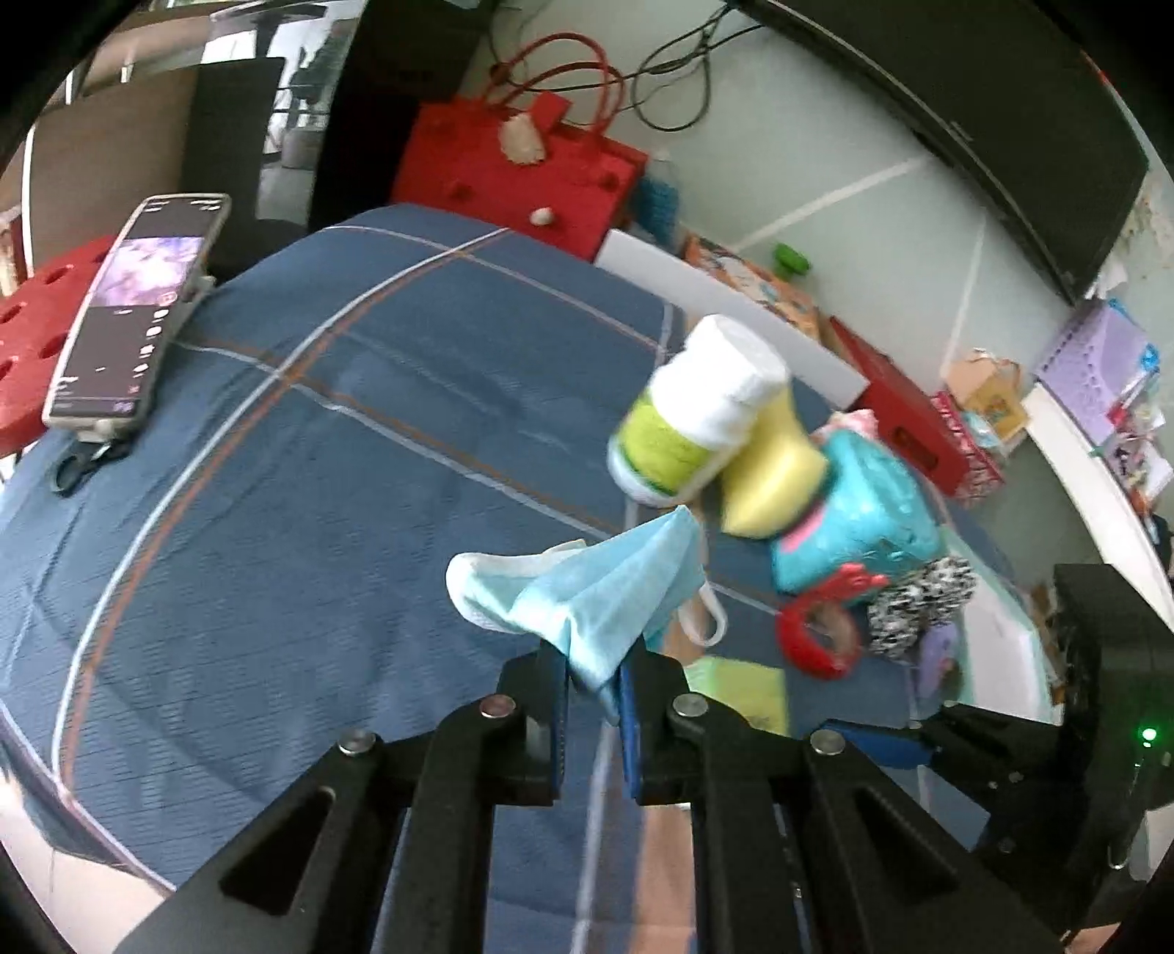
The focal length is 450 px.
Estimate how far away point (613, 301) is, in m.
0.39
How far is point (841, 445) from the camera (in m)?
0.23
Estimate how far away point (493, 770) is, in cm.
6.6
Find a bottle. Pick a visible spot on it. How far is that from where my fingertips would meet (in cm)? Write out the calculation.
Where the fingertips would meet: pixel (583, 622), depth ≈ 13.1 cm
Bottle: pixel (698, 405), depth ≈ 20.0 cm
Forward = object depth - fingertip depth = 20.0 - 13.1 = 6.9 cm
Right of the fingertips ≈ 5.3 cm
Down from the fingertips ≈ -8.1 cm
Total distance = √(forward² + right² + down²) = √(6.9² + 5.3² + (-8.1)²) = 11.9 cm
